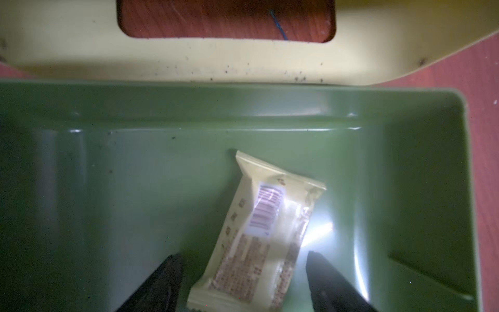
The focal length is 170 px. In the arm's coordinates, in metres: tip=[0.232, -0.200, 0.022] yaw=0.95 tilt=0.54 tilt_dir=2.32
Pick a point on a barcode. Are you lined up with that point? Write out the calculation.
Barcode: pixel (269, 199)
Going straight down, the gripper lands at: (244, 248)
Gap right in the image ~ 0.013 m
Gap up in the image ~ 0.029 m
Image right, in the arm's axes = (cos(yaw), sin(yaw)) = (cos(0.95), sin(0.95)) = (0.582, 0.813)
Image up, in the arm's axes = (-sin(yaw), cos(yaw)) = (-0.813, 0.582)
Move = gap right * image right + gap up * image up = 0.013 * (0.582, 0.813) + 0.029 * (-0.813, 0.582) = (-0.016, 0.027) m
Goal = tip + move = (0.232, -0.200) + (-0.016, 0.027) = (0.216, -0.173) m
Length of the move = sqrt((-0.016)**2 + 0.027**2) = 0.031 m
Lined up (within 0.02 m)? 0.031 >= 0.02, so no
